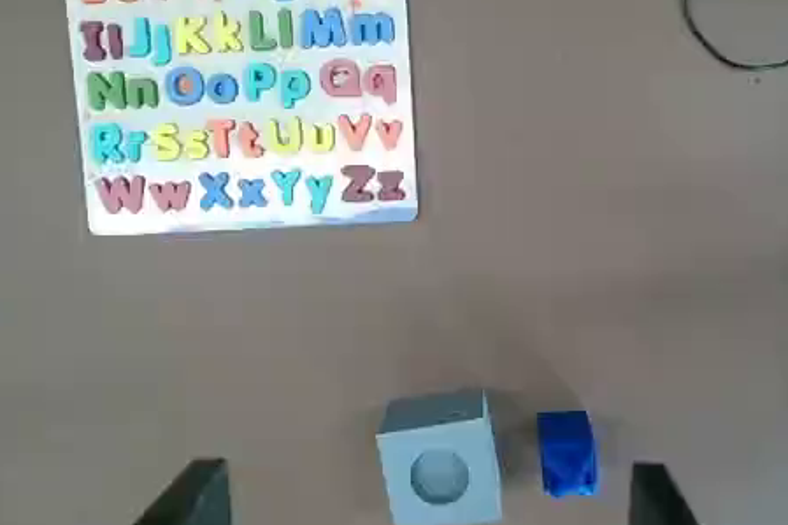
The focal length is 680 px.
Operator: For horizontal centring in the photo, must the blue toy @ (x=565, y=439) travel left or right?
Robot: left
Operator: Along the horizontal axis of the image, is the small grey cube-like block @ (x=437, y=452) left or right of the blue toy?
Robot: left
Operator: Moving the gripper 61 cm ahead, are its fingertips left short of the small grey cube-like block @ (x=437, y=452)?
Robot: no
